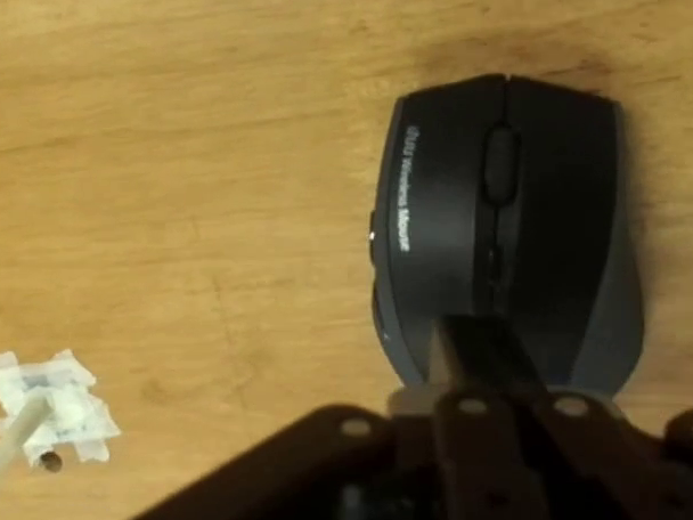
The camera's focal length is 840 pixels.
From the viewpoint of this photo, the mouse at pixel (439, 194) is one hundred ninety-four millimetres away.
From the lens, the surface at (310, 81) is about two hundred twenty-eight millimetres away.
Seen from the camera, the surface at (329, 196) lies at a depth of two hundred thirty-nine millimetres.
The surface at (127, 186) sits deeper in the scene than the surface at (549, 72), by thirty-nine millimetres.
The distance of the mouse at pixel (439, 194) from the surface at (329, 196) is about fifty-two millimetres.
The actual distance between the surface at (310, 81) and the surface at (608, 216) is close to eighty-six millimetres.
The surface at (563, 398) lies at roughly one hundred thirty-two millimetres from the camera.
